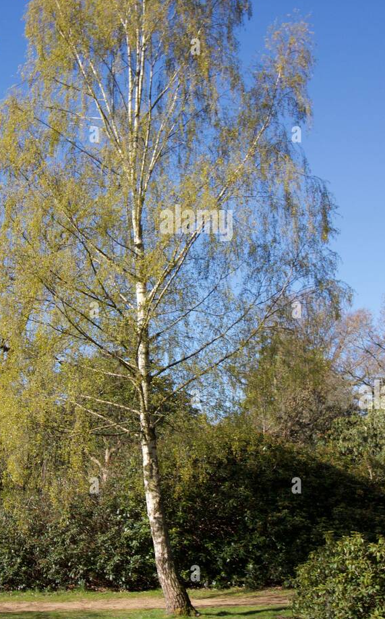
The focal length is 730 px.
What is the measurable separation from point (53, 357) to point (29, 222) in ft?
6.65

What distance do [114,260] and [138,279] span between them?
55 centimetres

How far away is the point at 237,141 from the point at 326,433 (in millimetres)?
12385

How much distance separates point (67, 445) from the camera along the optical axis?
35.9ft

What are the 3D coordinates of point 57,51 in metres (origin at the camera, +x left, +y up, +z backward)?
(2.18, 4.17, -11.54)

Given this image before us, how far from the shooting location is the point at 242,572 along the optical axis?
595 inches

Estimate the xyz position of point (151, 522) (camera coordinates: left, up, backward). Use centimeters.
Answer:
(62, -320, -1126)

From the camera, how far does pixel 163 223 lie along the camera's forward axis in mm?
10563

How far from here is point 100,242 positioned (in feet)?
35.7

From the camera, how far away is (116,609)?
1237cm

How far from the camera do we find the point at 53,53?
38.0ft

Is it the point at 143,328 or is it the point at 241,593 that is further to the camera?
the point at 241,593

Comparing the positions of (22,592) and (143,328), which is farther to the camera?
(22,592)

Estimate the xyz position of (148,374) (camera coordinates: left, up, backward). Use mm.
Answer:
(652, -957, -10974)

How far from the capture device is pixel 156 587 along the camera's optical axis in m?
15.1

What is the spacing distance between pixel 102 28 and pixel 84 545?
1002cm

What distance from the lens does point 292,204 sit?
438 inches

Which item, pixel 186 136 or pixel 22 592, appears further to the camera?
pixel 22 592

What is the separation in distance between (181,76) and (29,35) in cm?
268

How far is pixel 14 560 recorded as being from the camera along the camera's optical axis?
15.2 meters

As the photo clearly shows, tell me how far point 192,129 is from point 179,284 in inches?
104
